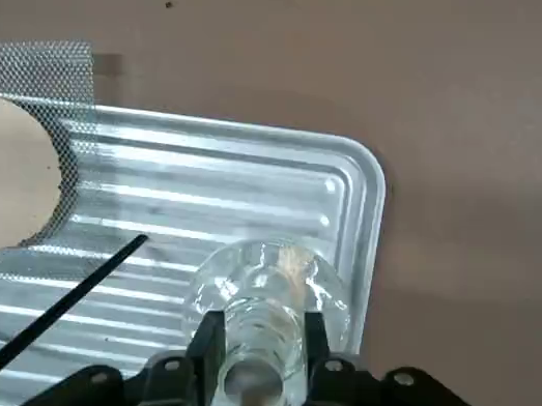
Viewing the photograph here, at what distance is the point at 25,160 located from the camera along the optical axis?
8.66 inches

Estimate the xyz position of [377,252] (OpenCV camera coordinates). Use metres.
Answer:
(0.060, 0.028, 0.223)

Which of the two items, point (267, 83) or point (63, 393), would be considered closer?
point (63, 393)

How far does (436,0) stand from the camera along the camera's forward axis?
0.20 metres

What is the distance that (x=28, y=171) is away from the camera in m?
0.22

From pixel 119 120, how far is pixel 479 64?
19.3 cm

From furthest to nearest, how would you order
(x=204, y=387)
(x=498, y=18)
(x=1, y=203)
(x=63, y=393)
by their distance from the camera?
1. (x=1, y=203)
2. (x=498, y=18)
3. (x=204, y=387)
4. (x=63, y=393)

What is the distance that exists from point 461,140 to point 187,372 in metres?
0.18

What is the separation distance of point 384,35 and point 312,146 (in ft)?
0.23

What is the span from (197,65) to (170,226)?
0.09 metres

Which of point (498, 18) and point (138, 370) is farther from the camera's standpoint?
point (138, 370)

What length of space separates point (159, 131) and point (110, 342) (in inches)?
5.03

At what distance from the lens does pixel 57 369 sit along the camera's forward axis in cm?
24.5

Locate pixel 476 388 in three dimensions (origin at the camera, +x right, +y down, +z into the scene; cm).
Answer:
(12.1, 11.0, 23.0)

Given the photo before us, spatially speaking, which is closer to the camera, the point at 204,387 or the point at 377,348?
the point at 204,387

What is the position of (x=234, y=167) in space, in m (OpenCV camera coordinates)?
(-0.020, -0.020, 0.221)

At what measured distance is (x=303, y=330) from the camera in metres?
0.15

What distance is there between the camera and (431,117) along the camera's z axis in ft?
0.69

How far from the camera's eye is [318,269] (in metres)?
0.19

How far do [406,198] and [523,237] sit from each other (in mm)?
69

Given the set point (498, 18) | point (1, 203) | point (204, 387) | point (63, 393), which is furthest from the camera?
point (1, 203)

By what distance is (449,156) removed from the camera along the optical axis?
0.700 feet

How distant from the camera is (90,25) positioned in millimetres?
218
